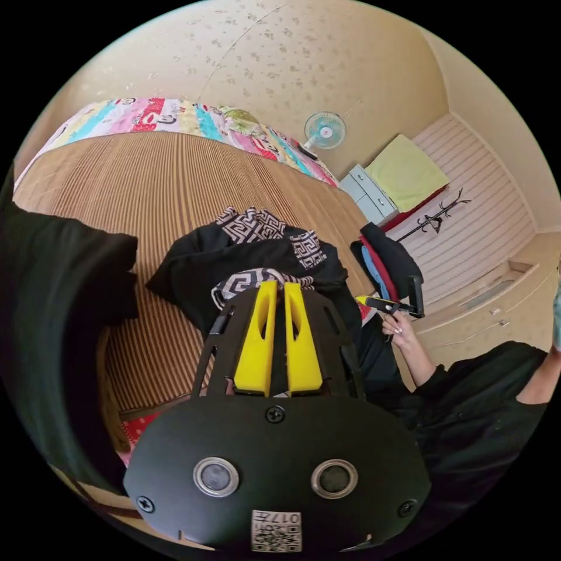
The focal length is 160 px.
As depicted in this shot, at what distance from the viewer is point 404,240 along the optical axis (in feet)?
7.098

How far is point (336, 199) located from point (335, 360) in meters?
1.260

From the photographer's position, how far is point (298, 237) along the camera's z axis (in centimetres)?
52.6

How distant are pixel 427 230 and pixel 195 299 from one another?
115.22 inches

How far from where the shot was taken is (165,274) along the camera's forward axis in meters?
0.236

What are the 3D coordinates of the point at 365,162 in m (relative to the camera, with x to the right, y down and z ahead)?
(1.307, -1.966, 1.986)

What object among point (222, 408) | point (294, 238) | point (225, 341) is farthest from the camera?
point (294, 238)

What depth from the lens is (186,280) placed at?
25.6 centimetres

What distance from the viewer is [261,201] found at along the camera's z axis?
541 millimetres

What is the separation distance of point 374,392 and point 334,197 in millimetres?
1200

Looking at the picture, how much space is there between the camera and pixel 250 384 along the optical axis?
0.061 m

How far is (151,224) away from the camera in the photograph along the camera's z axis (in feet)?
0.886

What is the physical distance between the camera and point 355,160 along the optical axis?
6.236 feet

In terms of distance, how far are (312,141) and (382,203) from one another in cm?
130.4

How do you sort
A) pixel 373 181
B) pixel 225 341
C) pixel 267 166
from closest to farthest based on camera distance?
pixel 225 341, pixel 267 166, pixel 373 181

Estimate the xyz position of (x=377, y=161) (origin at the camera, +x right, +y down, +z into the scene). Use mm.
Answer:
(1442, -1917, 1847)

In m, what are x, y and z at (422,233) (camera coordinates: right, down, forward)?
(2.136, -0.817, 1.917)

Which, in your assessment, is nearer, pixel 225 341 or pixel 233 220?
pixel 225 341

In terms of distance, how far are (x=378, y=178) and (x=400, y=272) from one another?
86.48 inches

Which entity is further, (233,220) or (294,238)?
(294,238)

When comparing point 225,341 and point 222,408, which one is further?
point 225,341

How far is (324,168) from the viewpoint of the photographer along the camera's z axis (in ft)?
4.492

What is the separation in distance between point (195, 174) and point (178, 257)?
34.9 cm
